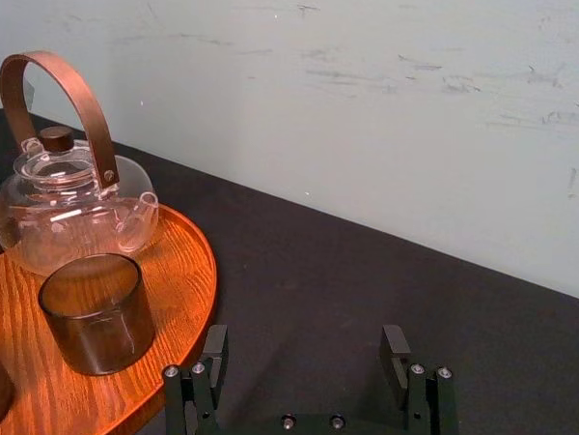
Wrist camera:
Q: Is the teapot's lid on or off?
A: On
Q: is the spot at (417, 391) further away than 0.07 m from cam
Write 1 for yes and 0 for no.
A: 1
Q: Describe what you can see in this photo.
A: A round orange-brown wooden tray on a dark surface holds a clear teapot with a brown arched handle and a dark tinted cup. Behind them is a pale, scuffed wall. Two black gripper fingers show at the bottom edge.
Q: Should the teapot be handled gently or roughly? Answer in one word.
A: Gently
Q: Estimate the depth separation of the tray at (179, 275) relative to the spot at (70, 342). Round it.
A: Relative to the spot at (70, 342), the tray at (179, 275) is further back by 0.11 m.
